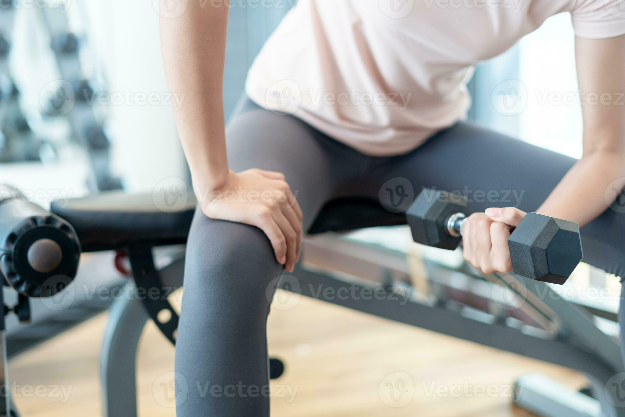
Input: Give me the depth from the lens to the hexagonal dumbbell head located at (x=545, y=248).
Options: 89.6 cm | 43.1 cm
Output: 89.6 cm
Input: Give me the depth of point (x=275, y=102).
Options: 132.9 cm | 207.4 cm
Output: 132.9 cm
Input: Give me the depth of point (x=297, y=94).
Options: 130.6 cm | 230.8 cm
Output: 130.6 cm
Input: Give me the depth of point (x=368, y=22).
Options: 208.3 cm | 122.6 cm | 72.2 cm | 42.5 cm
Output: 122.6 cm
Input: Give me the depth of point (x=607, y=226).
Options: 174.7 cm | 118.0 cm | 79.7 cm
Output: 118.0 cm
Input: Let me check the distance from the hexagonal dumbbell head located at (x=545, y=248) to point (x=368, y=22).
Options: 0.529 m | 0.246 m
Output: 0.529 m
